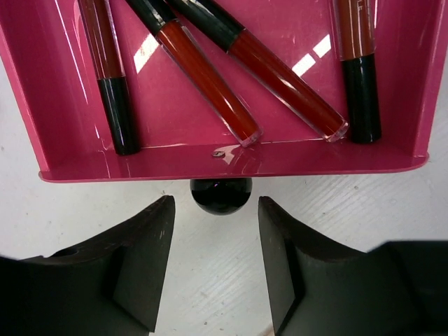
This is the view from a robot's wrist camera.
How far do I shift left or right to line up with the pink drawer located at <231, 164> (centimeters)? right by 0.8
